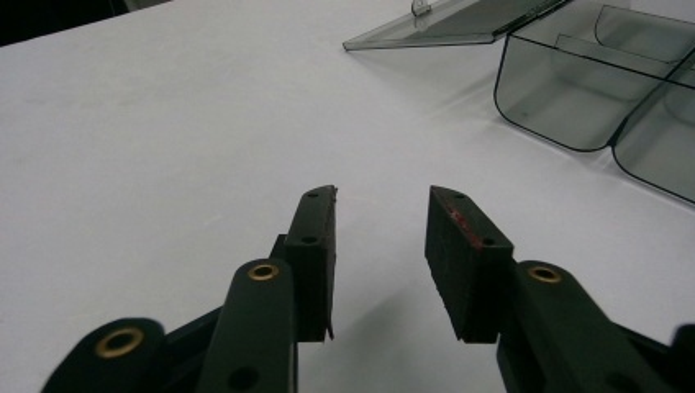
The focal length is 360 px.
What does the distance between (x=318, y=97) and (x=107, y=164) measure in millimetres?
123

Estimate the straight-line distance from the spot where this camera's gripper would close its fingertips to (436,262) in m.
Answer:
0.03

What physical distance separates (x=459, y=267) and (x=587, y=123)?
12.5 centimetres

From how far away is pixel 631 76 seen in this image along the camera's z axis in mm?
137

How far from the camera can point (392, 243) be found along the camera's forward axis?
0.14 meters

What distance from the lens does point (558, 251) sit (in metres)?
0.14

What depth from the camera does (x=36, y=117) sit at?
0.23 m

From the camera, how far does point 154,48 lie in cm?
28.7

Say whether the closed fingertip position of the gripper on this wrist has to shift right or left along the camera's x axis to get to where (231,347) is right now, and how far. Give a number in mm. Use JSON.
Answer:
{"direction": "left", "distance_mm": 26}

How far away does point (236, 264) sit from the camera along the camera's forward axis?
0.14 meters

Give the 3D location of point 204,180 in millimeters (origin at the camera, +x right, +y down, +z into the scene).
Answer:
(-71, -8, 175)

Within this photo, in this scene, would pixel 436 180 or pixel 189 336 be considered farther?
pixel 436 180

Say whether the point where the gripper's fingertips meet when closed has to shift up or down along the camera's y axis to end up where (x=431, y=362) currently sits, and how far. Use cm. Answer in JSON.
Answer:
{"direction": "down", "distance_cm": 4.5}

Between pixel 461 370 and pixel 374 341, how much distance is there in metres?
0.03

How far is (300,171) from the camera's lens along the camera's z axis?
176 mm

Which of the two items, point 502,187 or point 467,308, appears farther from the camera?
point 502,187

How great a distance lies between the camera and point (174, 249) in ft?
0.48

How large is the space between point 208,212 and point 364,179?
0.239 feet

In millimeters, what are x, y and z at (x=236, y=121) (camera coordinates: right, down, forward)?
(-65, -44, 209)

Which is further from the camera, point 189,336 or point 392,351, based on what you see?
point 392,351

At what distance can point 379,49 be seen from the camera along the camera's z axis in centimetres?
26.0

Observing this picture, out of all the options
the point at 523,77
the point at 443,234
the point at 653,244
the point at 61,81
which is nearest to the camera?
the point at 443,234

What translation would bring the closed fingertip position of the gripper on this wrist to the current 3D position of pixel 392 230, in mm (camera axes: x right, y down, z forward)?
(9, 6, 34)

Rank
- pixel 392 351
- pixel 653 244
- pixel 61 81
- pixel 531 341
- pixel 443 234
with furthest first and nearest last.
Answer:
pixel 61 81 → pixel 653 244 → pixel 392 351 → pixel 443 234 → pixel 531 341

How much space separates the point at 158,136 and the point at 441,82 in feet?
0.57

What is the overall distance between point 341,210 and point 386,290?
0.140 feet

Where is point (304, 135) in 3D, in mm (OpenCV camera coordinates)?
(-24, -34, 196)
